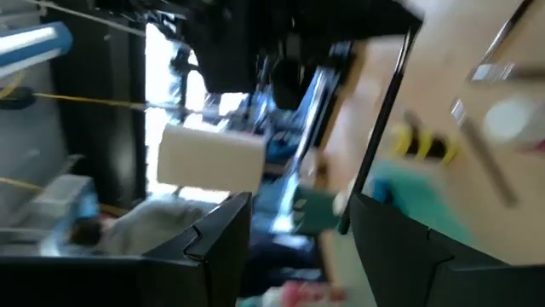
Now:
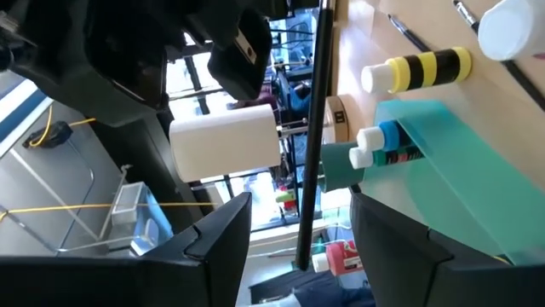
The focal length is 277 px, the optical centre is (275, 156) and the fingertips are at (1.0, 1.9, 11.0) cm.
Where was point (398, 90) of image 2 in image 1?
[396, 154]
